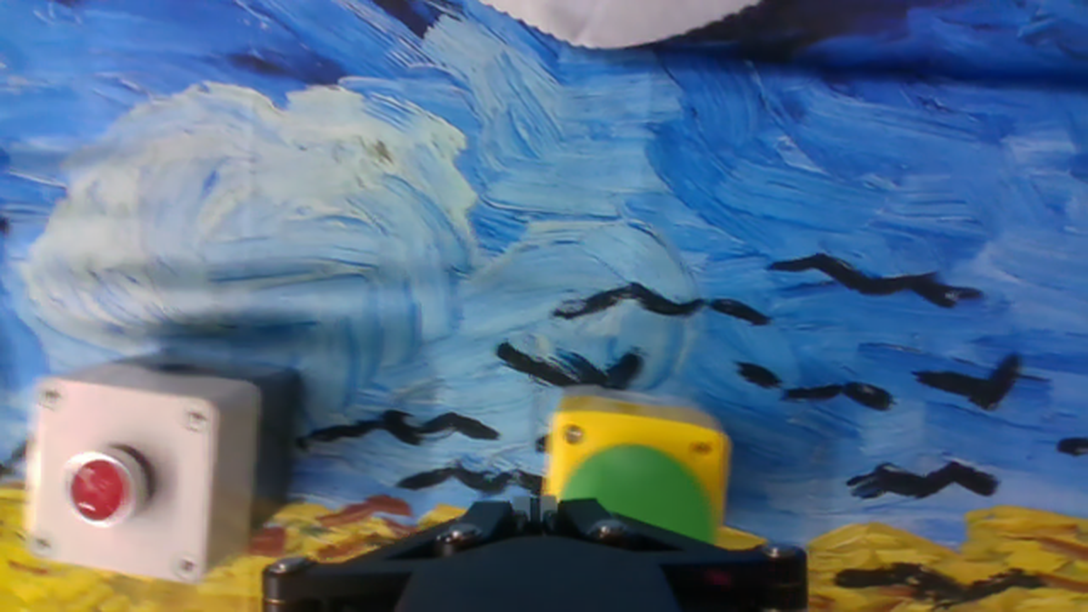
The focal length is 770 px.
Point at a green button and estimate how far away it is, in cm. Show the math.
Pixel: (640, 483)
Endpoints: (581, 465), (709, 504)
Size in pixels = √((709 − 581)² + (504 − 465)²) = 134 px
True size ≈ 5.0 cm
Distance from the camera = focal length × true size / size in pixels = 770 × 5.0 / 134 = 28.7 cm
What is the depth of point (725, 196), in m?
0.359
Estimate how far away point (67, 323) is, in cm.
38.0
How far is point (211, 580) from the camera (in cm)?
38.7
